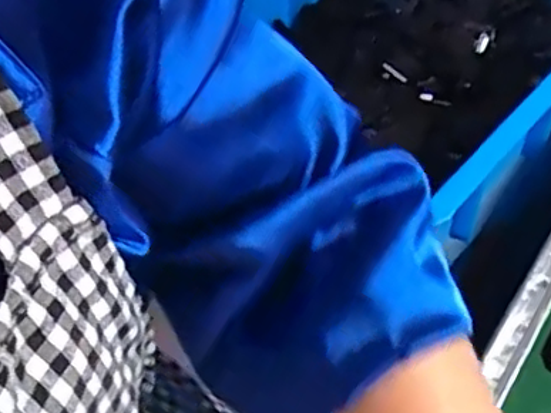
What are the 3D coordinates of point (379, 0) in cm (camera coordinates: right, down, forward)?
(11.7, -23.2, 88.8)

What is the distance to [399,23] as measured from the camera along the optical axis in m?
0.857

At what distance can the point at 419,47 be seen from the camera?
0.827 m

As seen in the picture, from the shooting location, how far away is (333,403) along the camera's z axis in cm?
28.3

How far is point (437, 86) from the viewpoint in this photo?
0.796 meters

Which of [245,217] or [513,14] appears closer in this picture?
[245,217]

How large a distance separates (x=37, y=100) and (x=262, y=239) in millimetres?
100

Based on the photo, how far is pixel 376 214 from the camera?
31.2 cm

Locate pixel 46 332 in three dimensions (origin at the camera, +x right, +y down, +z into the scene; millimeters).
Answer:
(-62, 34, 222)

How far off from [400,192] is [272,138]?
0.196ft

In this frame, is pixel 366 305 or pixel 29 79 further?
pixel 366 305

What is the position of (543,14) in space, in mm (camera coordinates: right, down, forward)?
(328, -235, 954)

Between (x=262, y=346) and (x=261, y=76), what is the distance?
0.334 feet

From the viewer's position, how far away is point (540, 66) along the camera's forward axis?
806mm

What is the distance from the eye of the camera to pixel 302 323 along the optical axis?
0.961ft

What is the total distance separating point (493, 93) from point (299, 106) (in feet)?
1.665

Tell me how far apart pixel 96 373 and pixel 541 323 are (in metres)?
0.246

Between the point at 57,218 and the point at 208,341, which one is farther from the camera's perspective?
the point at 208,341

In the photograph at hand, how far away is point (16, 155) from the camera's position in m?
0.217

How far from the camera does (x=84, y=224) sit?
0.766ft

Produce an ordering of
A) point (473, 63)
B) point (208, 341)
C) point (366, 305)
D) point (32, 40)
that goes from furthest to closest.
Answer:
1. point (473, 63)
2. point (208, 341)
3. point (366, 305)
4. point (32, 40)

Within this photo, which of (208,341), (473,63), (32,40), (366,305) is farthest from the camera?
(473,63)
